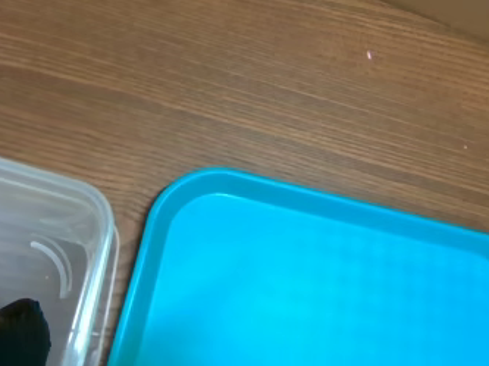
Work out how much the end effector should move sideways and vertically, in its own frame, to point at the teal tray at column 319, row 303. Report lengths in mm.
Move the gripper 31 millimeters to the right and 165 millimeters down.
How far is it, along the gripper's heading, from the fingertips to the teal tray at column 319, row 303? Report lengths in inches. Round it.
Something like 7 inches.
